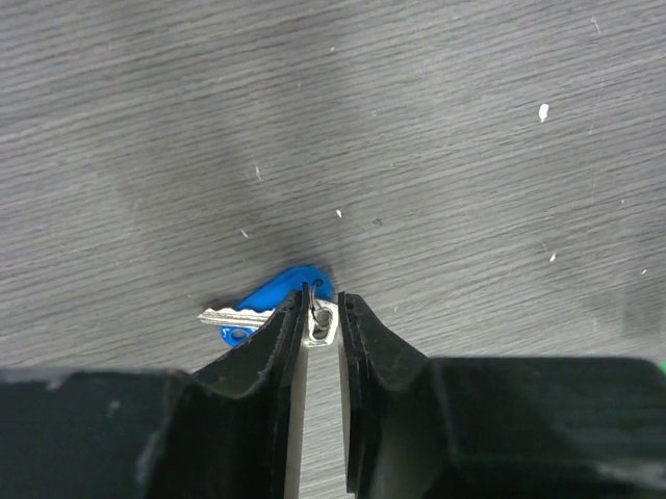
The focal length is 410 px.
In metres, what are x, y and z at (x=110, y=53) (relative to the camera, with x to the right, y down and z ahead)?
(-0.064, -0.057, 0.116)

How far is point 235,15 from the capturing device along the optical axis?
0.116 meters

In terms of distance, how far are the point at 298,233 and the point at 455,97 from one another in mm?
71

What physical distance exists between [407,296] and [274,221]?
6.3 centimetres

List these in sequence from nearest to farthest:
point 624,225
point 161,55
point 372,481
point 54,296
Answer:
point 372,481 → point 161,55 → point 54,296 → point 624,225

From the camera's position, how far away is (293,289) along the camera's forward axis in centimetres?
14.0

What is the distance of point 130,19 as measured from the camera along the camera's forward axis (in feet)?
0.370

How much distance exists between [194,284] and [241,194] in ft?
0.128

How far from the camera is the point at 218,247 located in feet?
0.478

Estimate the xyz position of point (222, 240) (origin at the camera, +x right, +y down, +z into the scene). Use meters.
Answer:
(-0.040, -0.004, 0.145)

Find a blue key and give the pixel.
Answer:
(279, 297)

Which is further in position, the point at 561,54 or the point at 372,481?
the point at 561,54

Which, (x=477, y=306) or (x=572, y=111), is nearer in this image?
(x=572, y=111)

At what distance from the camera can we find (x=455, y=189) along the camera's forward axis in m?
0.150

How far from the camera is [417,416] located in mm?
41

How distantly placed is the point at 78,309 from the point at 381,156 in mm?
122

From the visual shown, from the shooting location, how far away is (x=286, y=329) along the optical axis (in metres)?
0.102

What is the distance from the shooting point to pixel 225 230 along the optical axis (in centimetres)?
14.3
